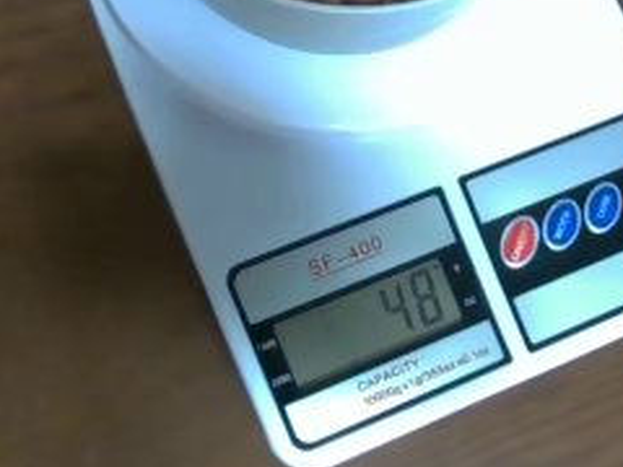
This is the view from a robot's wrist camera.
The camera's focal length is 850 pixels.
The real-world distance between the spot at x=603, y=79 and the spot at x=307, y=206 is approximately four inches.
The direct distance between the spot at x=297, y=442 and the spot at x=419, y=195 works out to three inches.
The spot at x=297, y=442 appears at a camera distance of nine inches.
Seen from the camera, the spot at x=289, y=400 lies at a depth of nine inches.
